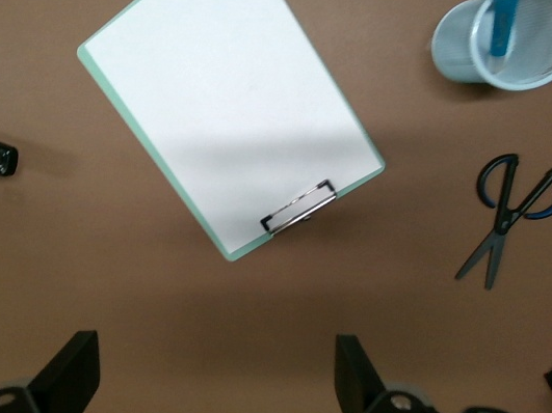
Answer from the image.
The blue marker @ x=504, y=18 sits on which side of the fingers, left or right?
Answer: right
Is the gripper going to be short of the blue marker @ x=504, y=18 even after moving 10 cm in the direction it points? True or false?
Answer: True
on the wrist cam picture how far up or down is the blue marker @ x=504, y=18 from where the fingers aim
Answer: Move 18.6 cm up.
